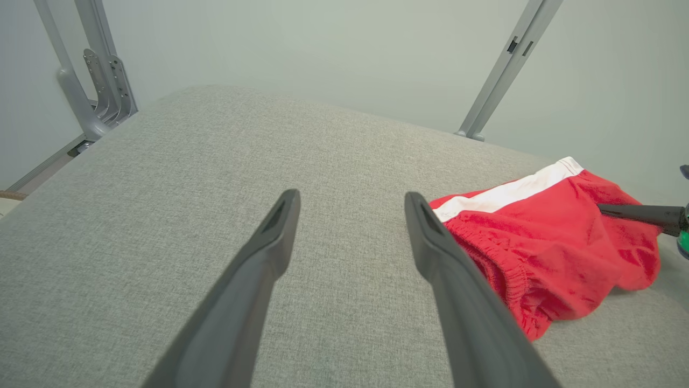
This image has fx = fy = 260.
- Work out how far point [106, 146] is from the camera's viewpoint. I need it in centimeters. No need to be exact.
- 26 cm
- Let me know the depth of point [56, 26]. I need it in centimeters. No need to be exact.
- 49 cm
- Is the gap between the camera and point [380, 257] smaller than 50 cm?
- yes
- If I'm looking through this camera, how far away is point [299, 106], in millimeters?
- 387 mm
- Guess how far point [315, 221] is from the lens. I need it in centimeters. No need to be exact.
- 24 cm
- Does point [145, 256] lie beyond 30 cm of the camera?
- no
